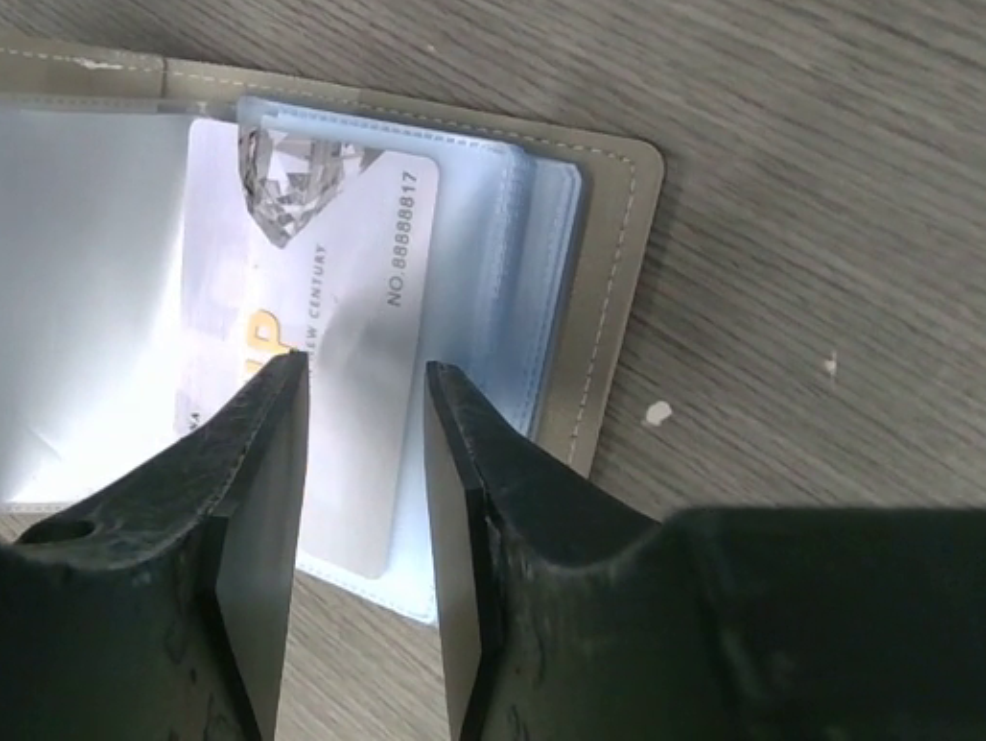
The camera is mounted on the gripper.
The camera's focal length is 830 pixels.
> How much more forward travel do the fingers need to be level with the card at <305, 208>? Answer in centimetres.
It's 2.9cm.
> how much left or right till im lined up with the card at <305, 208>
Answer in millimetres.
10mm left, roughly.
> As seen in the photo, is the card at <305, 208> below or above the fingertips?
In the photo, the card at <305, 208> is above the fingertips.
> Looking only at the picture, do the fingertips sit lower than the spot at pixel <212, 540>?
No.
